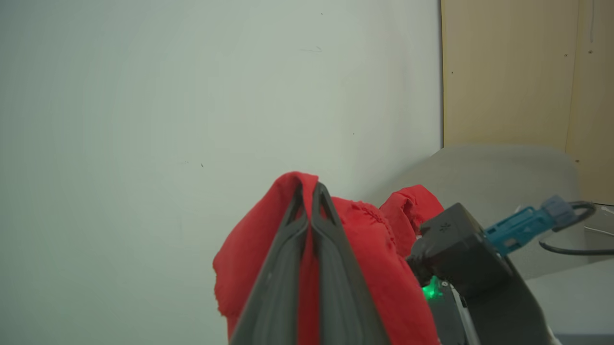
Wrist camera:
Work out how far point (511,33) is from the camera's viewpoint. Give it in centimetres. around 107 centimetres
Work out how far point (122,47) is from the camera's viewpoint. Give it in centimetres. around 40 centimetres
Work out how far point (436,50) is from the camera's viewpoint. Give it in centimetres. around 131 centimetres
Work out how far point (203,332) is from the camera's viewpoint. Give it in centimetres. around 57 centimetres
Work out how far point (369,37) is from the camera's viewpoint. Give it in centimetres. around 87 centimetres
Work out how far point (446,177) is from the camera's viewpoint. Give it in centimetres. around 91 centimetres
